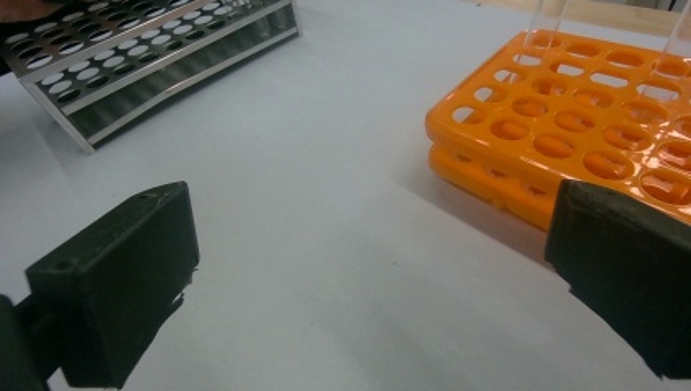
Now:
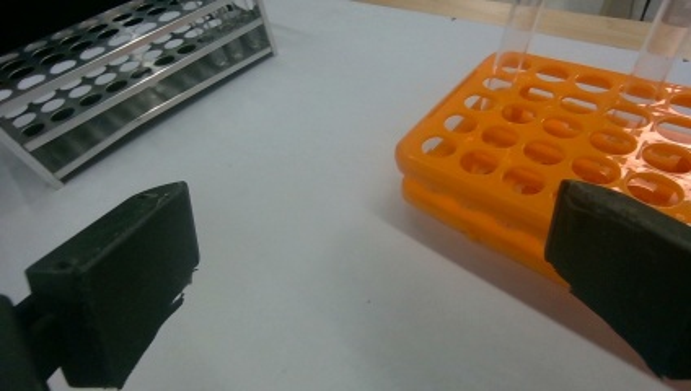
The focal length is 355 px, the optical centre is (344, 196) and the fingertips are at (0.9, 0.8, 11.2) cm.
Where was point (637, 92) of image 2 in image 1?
[668, 69]
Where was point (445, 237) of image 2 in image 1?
[470, 205]
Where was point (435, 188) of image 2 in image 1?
[464, 155]
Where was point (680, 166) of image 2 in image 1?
out of view
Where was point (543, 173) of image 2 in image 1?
[574, 139]
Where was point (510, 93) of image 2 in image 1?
[540, 68]
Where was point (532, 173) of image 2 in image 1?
[562, 139]
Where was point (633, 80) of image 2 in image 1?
[665, 57]
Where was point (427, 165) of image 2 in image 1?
[457, 132]
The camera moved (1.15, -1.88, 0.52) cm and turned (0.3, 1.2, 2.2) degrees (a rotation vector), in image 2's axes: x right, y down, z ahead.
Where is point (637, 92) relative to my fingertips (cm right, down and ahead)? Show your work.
Same point in image 1: (668, 69)
Lens distortion: small
Corrected for the turn = (668, 69) rotated by (-0.3, -1.2, -2.2) degrees = (649, 61)
Parallax in y = 61 − 92 = -31 px
Pixels from centre = 61 − 196 = -135 px
Depth = (focal length × move down − pixels from centre × move ahead) ÷ parallax = (355 × (-1.88) − (-135) × 0.52) ÷ (-31) = (-667.4 − (-70.2)) ÷ (-31) = -597.2 ÷ (-31) = 19.3 cm
Right of the camera ≈ 16.2 cm
Down from the camera ≈ -5.7 cm
From the fingertips = (right, down, depth) − fingertips = (16.2, -5.7, 19.3) − (0.9, 0.8, 11.2) = (15.3, -6.5, 8.1) cm
Would closing now pinch that exact spot? no
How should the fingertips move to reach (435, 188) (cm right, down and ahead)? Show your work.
Same point in image 1: (464, 155)
Lens distortion: small
Corrected for the turn = (464, 155) rotated by (-0.3, -1.2, -2.2) degrees = (454, 153)
Parallax in y = 153 − 188 = -35 px
Pixels from centre = 153 − 196 = -43 px
Depth = (focal length × move down − pixels from centre × move ahead) ÷ parallax = (355 × (-1.88) − (-43) × 0.52) ÷ (-35) = (-667.4 − (-22.36)) ÷ (-35) = -645.04 ÷ (-35) = 18.4 cm
Right of the camera = (x − centre x) × depth ÷ focal length = (435 − 344) × 18.4 ÷ 355 = 4.7 cm
Down from the camera = (y − centre y) × depth ÷ focal length = (188 − 196) × 18.4 ÷ 355 = -0.4 cm
From the fingertips = (right, down, depth) − fingertips = (4.7, -0.4, 18.4) − (0.9, 0.8, 11.2) = (3.8, -1.2, 7.2) cm
Would closing now pinch that exact spot? no
